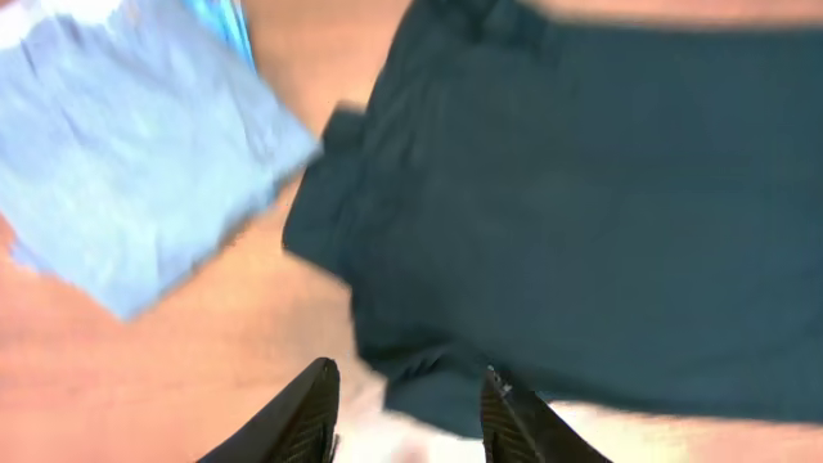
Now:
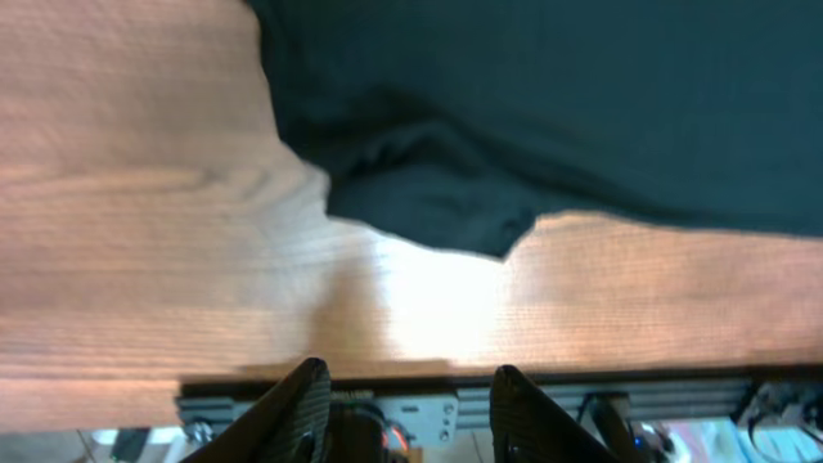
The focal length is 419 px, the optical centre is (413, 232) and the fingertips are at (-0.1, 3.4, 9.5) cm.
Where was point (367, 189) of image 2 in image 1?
[410, 390]
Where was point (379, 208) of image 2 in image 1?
[418, 404]
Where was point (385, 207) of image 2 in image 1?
[423, 402]
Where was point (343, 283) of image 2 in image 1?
out of view
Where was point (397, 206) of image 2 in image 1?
[432, 401]
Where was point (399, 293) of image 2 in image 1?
out of view
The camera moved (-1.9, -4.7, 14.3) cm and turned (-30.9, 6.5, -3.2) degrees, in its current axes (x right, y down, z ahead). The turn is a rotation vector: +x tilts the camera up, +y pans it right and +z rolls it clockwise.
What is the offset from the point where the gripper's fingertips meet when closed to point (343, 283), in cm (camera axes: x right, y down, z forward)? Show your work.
In image 1: out of view, so can't triangulate
Depth by eye ≈ 34.0 cm
Right of the camera = (x − centre x) × depth ÷ focal length = (343 − 413) × 34.0 ÷ 419 = -5.7 cm
Down from the camera = (y − centre y) × depth ÷ focal length = (283 − 232) × 34.0 ÷ 419 = 4.1 cm
Offset = (right, down, depth) − fingertips = (-5.7, 4.1, 34.0) − (-0.1, 3.4, 9.5) = (-5.6, 0.7, 24.5) cm
Is that point where the fingertips would close? no
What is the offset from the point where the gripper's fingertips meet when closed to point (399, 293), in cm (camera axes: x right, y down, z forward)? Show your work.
In image 1: out of view, so can't triangulate
Depth by eye ≈ 34.9 cm
Right of the camera = (x − centre x) × depth ÷ focal length = (399 − 413) × 34.9 ÷ 419 = -1.2 cm
Down from the camera = (y − centre y) × depth ÷ focal length = (293 − 232) × 34.9 ÷ 419 = 5.1 cm
Offset = (right, down, depth) − fingertips = (-1.2, 5.1, 34.9) − (-0.1, 3.4, 9.5) = (-1.1, 1.7, 25.4) cm
Is that point where the fingertips would close? no
